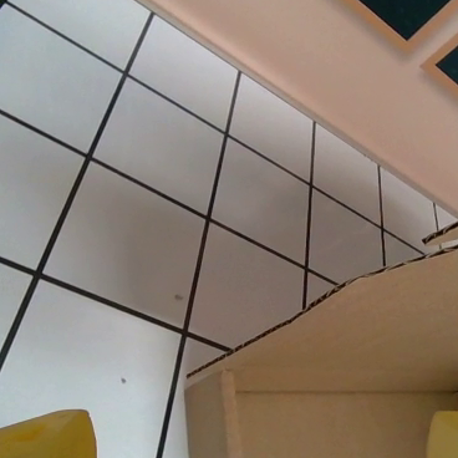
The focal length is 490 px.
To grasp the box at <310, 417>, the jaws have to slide right.
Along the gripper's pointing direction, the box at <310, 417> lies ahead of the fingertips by 19.7 centimeters.
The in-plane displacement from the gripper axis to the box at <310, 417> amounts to 3.8 centimeters to the right and 19.0 centimeters down.
